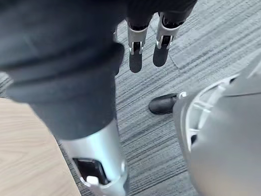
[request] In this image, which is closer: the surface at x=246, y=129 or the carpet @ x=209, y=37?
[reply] The surface at x=246, y=129 is closer.
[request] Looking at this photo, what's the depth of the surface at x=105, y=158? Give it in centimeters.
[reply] About 6.0 centimeters.
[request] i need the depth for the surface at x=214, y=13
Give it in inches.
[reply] About 23.3 inches from the camera.
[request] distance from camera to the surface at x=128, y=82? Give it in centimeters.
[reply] Its depth is about 61.9 centimeters.
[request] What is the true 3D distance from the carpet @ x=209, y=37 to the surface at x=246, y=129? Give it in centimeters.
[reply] They're about 56.5 centimeters apart.
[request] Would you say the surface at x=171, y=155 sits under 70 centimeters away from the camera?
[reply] Yep.
